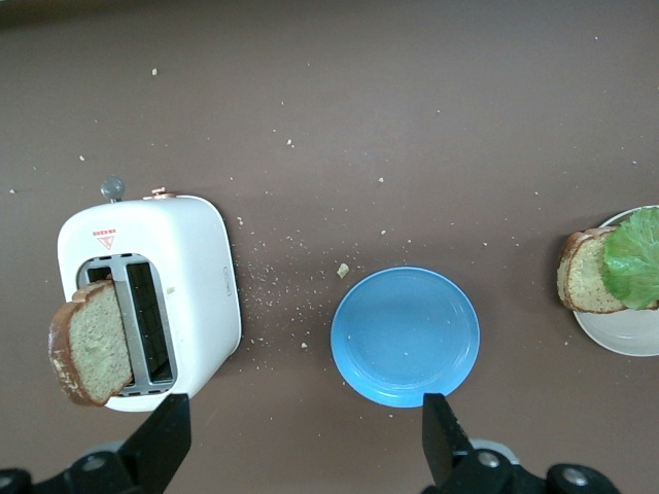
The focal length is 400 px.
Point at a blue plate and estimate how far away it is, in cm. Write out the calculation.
Pixel: (406, 334)
Opposite edges: (337, 364), (473, 308)
Size in the image = sqrt((473 - 337)^2 + (364 - 308)^2) = 147 px
Real size: about 19.7 cm
Distance = focal length * real size / size in the image = 400 * 19.7 / 147 = 53.6 cm
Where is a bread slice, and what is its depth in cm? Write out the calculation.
Pixel: (88, 349)
Opposite edges: (77, 291), (98, 405)
Size in the image = sqrt((98 - 77)^2 + (405 - 291)^2) = 116 px
Real size: about 10.6 cm
Distance = focal length * real size / size in the image = 400 * 10.6 / 116 = 36.6 cm
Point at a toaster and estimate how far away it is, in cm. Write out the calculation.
Pixel: (161, 244)
Opposite edges: (115, 177), (192, 395)
Size in the image = sqrt((192 - 115)^2 + (395 - 177)^2) = 231 px
Real size: about 23.8 cm
Distance = focal length * real size / size in the image = 400 * 23.8 / 231 = 41.2 cm
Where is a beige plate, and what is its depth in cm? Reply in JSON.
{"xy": [628, 331], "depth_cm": 52.7}
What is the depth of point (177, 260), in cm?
39.6
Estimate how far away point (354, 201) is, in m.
0.532
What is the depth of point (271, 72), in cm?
51.3
